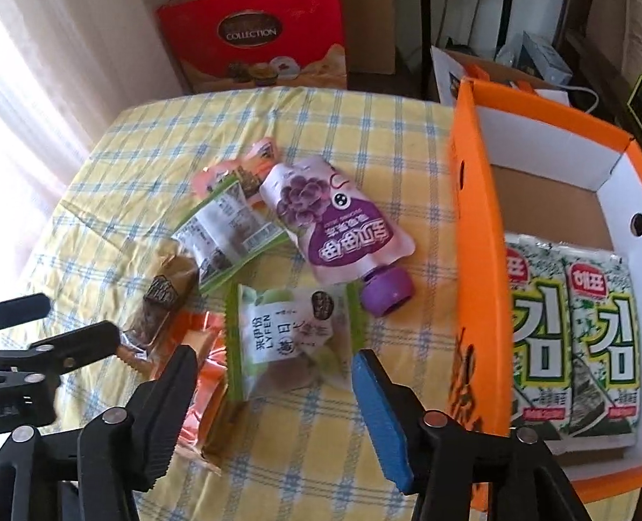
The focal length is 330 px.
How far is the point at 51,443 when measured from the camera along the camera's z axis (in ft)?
0.170

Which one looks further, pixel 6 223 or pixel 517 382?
pixel 6 223

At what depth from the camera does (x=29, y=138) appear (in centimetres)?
28.0

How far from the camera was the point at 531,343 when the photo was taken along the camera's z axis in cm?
16.3

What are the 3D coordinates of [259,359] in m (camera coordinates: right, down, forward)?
(-0.030, 0.050, 0.160)

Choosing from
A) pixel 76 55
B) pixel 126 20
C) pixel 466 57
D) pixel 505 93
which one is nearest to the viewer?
pixel 505 93

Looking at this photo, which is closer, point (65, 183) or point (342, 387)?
point (342, 387)

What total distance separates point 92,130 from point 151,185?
178 millimetres

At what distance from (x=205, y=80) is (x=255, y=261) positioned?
1.744 ft

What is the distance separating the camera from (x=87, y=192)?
0.905 feet

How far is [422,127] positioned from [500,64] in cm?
49.0

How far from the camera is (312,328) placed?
0.560 ft

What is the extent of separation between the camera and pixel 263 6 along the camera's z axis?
16.50 inches

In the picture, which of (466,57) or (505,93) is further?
(466,57)

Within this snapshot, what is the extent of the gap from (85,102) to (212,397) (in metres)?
0.381

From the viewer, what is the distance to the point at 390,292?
17.6 centimetres

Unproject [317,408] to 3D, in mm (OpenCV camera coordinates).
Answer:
(0, 82, 172)

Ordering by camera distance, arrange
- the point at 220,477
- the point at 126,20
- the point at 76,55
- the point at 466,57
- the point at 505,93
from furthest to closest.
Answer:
the point at 466,57 → the point at 126,20 → the point at 76,55 → the point at 505,93 → the point at 220,477

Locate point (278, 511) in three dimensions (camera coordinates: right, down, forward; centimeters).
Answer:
(-1.8, 13.7, 14.2)

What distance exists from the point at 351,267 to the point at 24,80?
0.405 m

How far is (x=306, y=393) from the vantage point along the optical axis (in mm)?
177

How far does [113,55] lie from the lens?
32.7 cm

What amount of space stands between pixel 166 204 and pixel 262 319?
15.1cm
